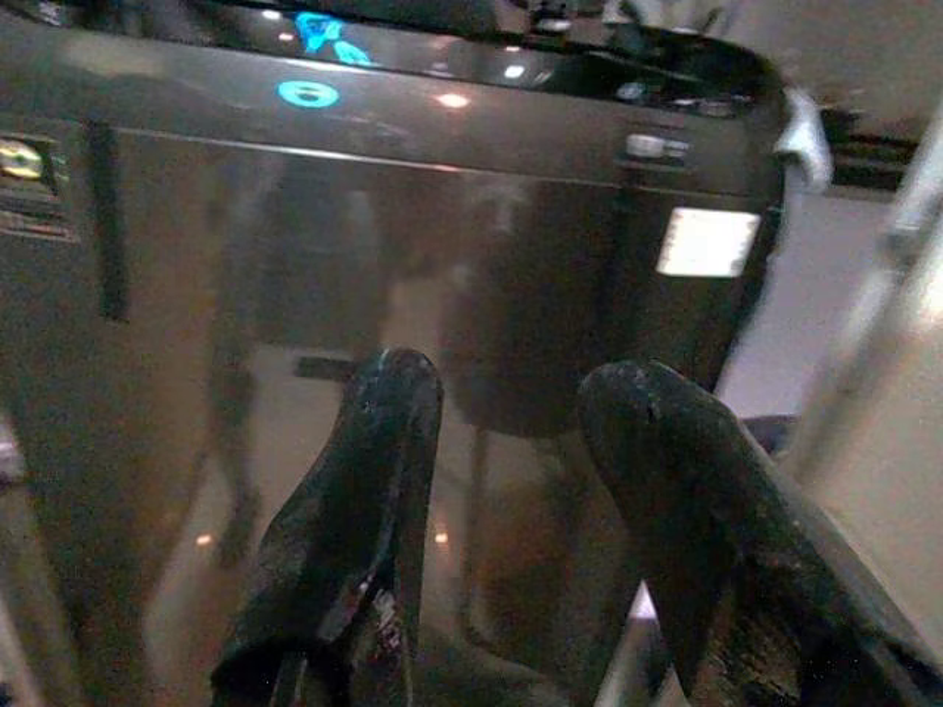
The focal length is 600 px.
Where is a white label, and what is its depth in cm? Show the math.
Location: (709, 243)
Edges: (706, 275), (711, 211)
Size in pixels = sqrt((711 - 706)**2 + (275 - 211)**2) = 64 px
True size ~ 4.2 cm
Distance = focal length * true size / size in pixels = 600 * 4.2 / 64 = 39.4 cm
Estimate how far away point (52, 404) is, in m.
0.39
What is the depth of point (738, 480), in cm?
6.5
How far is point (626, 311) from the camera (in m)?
0.40
